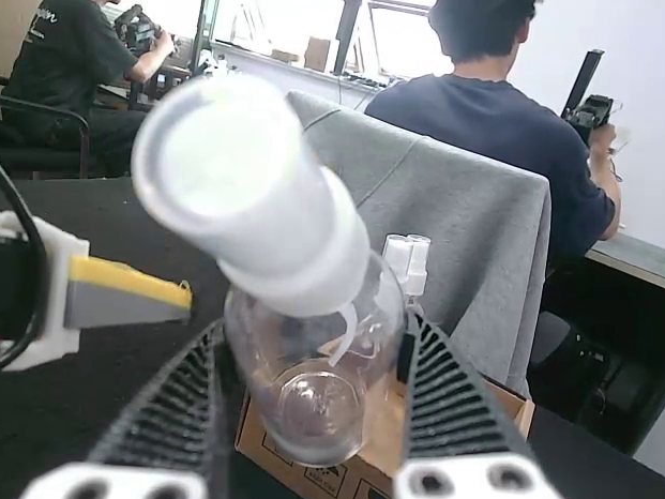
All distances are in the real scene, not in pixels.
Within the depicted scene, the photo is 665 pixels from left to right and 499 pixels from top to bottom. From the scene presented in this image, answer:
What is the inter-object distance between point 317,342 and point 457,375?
0.104 feet

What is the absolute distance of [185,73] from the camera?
151.5 centimetres

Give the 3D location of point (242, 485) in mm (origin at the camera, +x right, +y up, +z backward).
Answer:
(-51, -134, -279)

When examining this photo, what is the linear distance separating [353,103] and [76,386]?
147.7 cm

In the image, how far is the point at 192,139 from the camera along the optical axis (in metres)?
0.065

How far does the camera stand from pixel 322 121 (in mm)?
675

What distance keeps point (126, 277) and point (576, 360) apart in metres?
0.946

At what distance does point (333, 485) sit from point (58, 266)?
0.195m

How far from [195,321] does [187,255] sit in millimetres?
120

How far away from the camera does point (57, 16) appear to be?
125.1cm

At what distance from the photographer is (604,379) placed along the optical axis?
129.1 centimetres

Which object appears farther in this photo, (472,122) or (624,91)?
(624,91)

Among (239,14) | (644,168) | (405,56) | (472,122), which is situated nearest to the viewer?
(472,122)

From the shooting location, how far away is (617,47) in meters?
1.361

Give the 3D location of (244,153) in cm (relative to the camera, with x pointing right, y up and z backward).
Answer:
(-1.1, 1.2, -6.3)

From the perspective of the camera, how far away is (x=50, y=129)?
4.101ft

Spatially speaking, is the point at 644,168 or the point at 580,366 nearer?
the point at 580,366

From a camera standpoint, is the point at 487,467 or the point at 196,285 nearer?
the point at 487,467

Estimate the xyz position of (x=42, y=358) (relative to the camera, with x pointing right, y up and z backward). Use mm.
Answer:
(-86, -32, -145)

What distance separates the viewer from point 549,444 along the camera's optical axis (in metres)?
0.389

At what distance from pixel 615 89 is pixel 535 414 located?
1.260 m

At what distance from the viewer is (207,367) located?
0.355 feet

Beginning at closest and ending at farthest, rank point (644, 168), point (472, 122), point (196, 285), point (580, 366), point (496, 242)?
point (196, 285) < point (496, 242) < point (472, 122) < point (580, 366) < point (644, 168)
